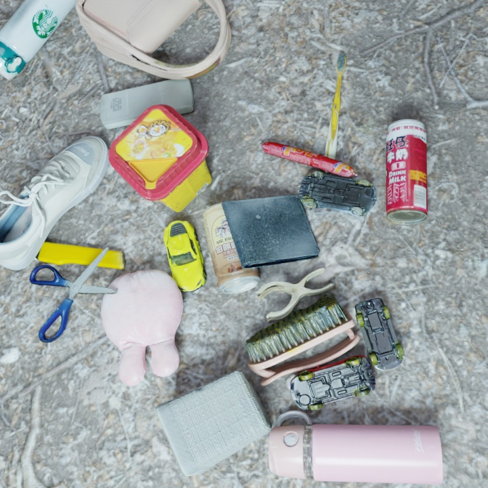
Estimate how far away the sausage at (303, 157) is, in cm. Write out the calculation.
Opposite edges: (261, 144), (355, 173)
True size parallel to the image plane ≈ 13.9 cm
Size in the image = √((355 − 261)² + (173 − 144)²) = 98 px
Focal length ≈ 620 px
Distance = focal length × true size ÷ size in the image = 620 × 13.9 ÷ 98 = 87.9 cm
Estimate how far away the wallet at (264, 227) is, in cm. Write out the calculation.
Opposite edges: (231, 237), (310, 224)
True size parallel to the image plane ≈ 10.7 cm
Size in the image = √((310 − 231)² + (237 − 224)²) = 80 px
Distance = focal length × true size ÷ size in the image = 620 × 10.7 ÷ 80 = 82.9 cm
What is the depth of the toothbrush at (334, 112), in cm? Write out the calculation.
Opposite edges: (341, 51), (330, 157)
True size parallel to the image plane ≈ 15.4 cm
Size in the image = √((341 − 330)² + (157 − 51)²) = 107 px
Distance = focal length × true size ÷ size in the image = 620 × 15.4 ÷ 107 = 89.2 cm
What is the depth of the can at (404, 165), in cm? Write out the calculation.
Opposite edges: (407, 119), (406, 224)
True size parallel to the image plane ≈ 14.0 cm
Size in the image = √((407 − 406)² + (224 − 119)²) = 105 px
Distance = focal length × true size ÷ size in the image = 620 × 14.0 ÷ 105 = 82.7 cm
